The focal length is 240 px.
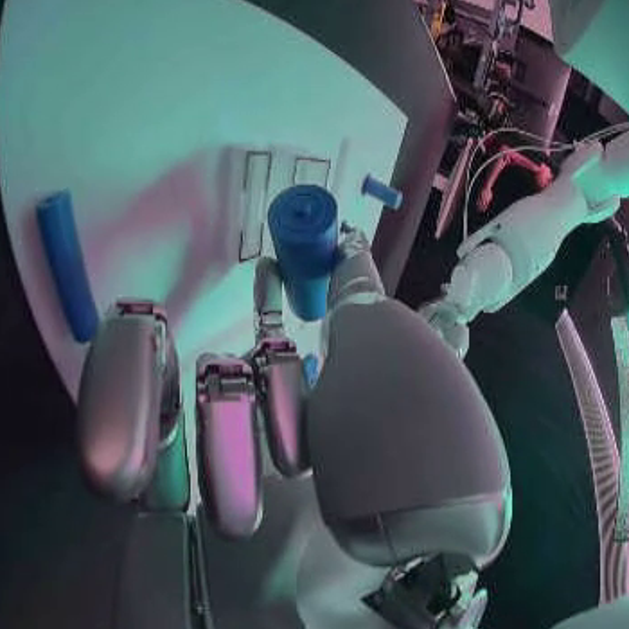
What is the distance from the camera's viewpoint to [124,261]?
3.74 inches

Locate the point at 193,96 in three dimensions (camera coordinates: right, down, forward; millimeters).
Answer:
(-57, -83, 89)

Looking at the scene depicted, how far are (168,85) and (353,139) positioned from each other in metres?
0.175

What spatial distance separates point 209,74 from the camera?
90 mm

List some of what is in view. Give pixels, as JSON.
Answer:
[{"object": "blue cylinder", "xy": [304, 250]}]

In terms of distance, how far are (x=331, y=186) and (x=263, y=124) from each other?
3.66 inches

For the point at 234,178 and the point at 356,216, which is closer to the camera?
the point at 234,178

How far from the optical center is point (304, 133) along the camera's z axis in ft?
0.523

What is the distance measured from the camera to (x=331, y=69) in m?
0.148

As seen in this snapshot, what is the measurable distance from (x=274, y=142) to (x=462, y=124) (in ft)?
2.250

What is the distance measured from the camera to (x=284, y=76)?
4.86 inches

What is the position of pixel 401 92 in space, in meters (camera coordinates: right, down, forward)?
(0.108, -0.226, 0.247)

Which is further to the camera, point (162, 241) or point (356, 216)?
point (356, 216)

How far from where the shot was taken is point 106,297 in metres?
0.092

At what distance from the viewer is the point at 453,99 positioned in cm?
46.8

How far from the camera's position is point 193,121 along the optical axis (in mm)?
95

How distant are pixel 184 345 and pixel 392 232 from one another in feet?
1.388

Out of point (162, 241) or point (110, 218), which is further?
point (162, 241)
